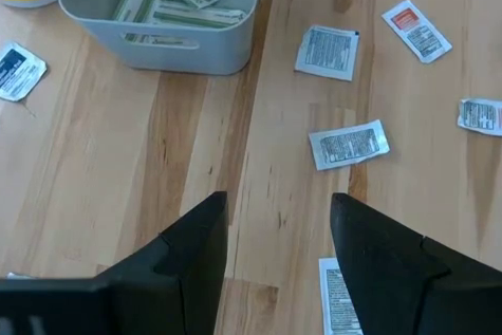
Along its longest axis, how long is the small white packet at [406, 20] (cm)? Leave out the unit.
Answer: 6.2
